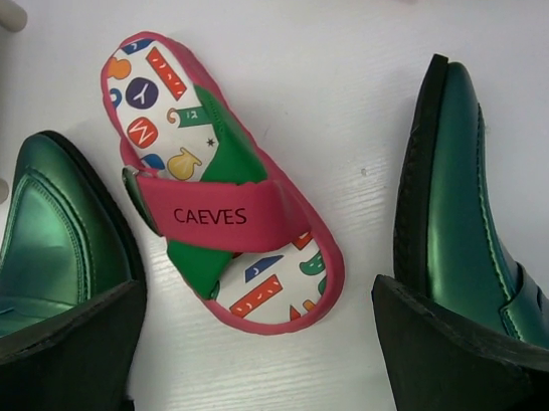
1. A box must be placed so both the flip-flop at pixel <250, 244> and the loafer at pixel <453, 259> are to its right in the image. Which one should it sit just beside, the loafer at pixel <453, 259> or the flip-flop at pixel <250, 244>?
The flip-flop.
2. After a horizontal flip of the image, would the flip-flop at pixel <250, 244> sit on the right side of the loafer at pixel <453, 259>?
Yes.
